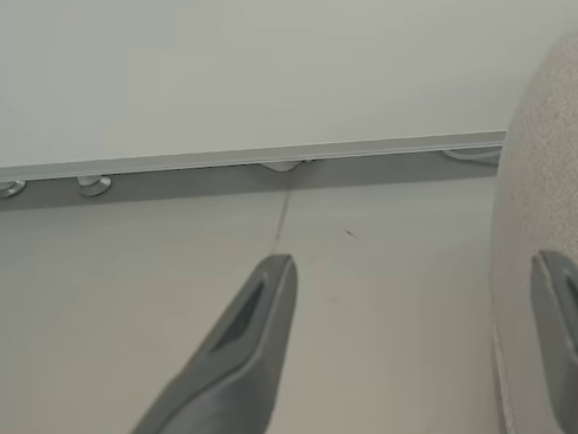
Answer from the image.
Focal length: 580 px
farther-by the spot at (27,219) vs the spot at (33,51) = 144mm
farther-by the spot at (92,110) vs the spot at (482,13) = 127mm
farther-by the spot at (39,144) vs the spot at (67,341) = 98mm
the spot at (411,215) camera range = 626mm
